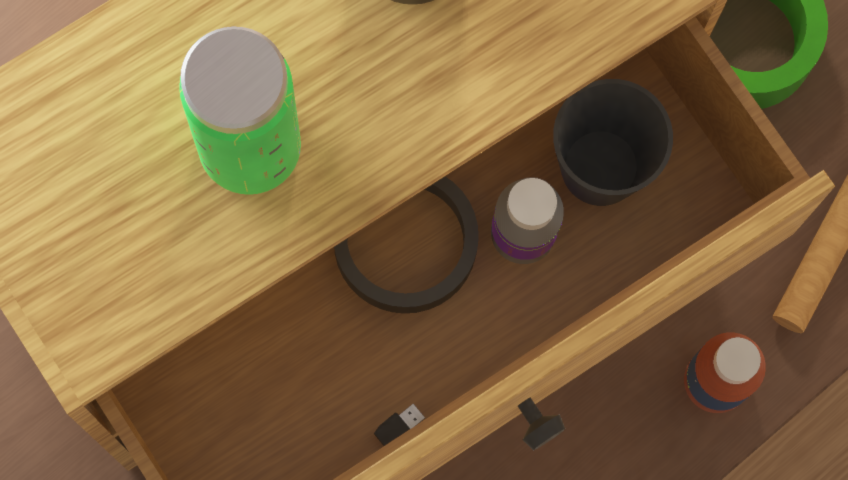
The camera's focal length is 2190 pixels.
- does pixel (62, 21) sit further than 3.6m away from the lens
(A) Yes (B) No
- (B) No
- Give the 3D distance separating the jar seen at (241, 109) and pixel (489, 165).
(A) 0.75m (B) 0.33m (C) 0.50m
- (B) 0.33m
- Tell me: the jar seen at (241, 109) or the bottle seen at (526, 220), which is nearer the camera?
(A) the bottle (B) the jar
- (B) the jar
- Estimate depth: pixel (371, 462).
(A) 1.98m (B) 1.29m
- (B) 1.29m
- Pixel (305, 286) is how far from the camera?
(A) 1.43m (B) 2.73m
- (A) 1.43m
